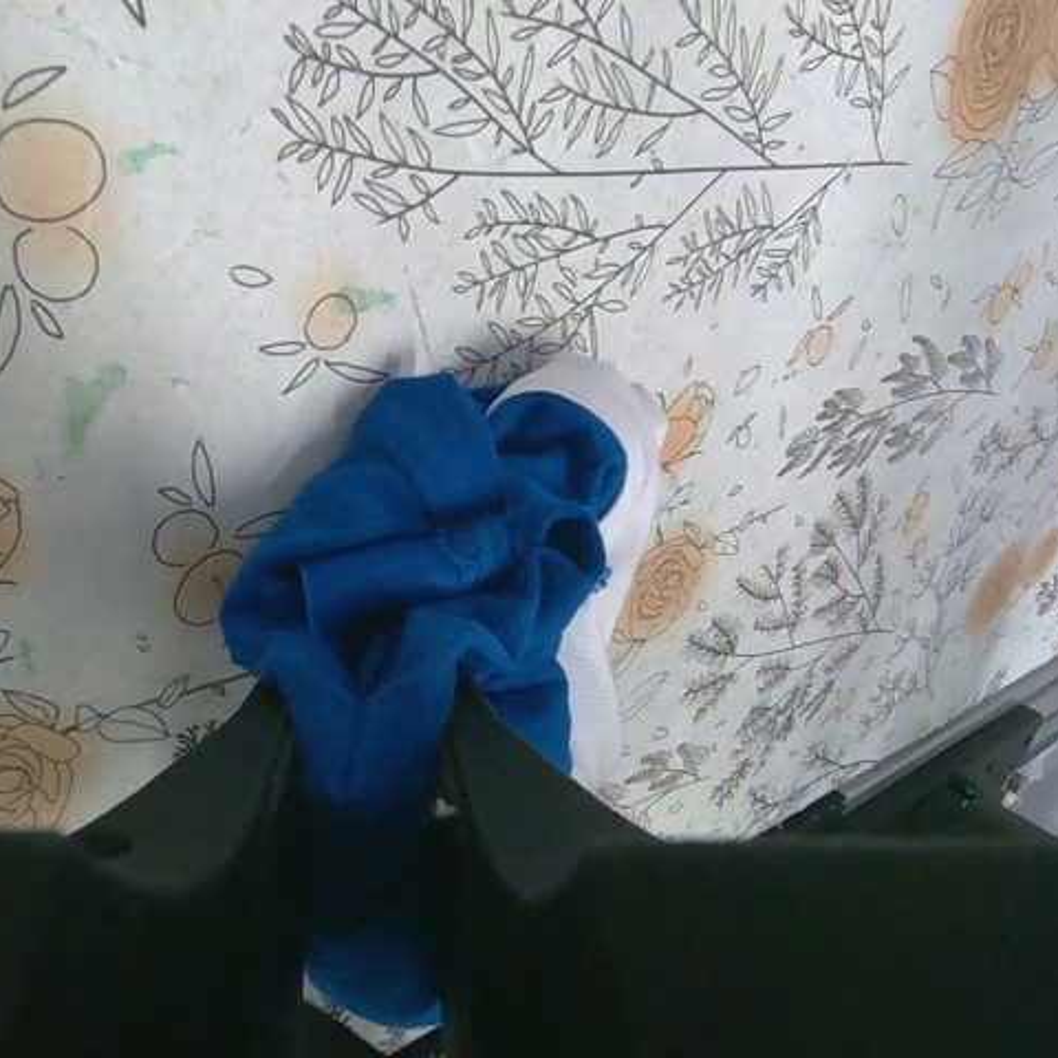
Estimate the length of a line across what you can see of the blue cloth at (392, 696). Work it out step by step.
Actual size: about 8.4 cm
Endpoints: (332, 999), (455, 381)
Size in the image = sqrt((455 - 332)^2 + (999 - 381)^2) = 630 px
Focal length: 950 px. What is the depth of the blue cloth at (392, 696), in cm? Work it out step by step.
Distance = focal length * actual size / size in the image = 950 * 8.4 / 630 = 12.7 cm
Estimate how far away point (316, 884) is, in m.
0.108
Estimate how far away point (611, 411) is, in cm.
15.3
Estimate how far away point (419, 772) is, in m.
0.109
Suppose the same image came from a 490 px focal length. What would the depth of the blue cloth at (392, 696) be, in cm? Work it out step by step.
Distance = focal length * actual size / size in the image = 490 * 8.4 / 630 = 6.5 cm
